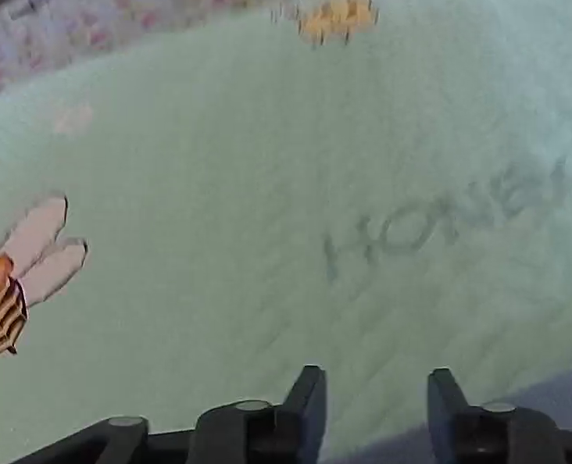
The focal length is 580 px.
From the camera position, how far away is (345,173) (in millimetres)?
315

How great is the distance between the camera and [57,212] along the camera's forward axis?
0.38 meters

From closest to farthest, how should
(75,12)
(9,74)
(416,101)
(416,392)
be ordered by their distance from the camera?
(416,392), (416,101), (9,74), (75,12)

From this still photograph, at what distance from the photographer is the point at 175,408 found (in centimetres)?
22.7

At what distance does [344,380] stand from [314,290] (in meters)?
0.05

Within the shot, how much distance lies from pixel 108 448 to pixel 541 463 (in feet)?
0.21

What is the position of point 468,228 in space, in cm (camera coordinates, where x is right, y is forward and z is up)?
(8.2, 25.5, 0.2)

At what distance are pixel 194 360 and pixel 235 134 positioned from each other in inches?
7.23

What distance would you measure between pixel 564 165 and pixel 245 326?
17.4 centimetres

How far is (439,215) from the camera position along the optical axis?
26.7cm

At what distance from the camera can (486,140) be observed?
0.30m

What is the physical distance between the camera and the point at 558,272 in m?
0.22

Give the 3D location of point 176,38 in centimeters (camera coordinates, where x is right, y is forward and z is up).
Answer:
(-12.1, 58.7, 20.2)

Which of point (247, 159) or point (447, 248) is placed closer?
point (447, 248)

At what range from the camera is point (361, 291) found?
0.24 metres

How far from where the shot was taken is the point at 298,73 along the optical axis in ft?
1.42

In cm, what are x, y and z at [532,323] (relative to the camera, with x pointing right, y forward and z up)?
(9.3, 20.5, -3.5)

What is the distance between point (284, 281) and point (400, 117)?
0.457 feet

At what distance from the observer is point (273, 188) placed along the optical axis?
323mm

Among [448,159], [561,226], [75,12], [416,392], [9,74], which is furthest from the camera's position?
[75,12]

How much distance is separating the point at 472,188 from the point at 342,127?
0.346ft

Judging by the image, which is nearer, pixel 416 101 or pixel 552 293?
pixel 552 293

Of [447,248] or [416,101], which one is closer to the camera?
[447,248]
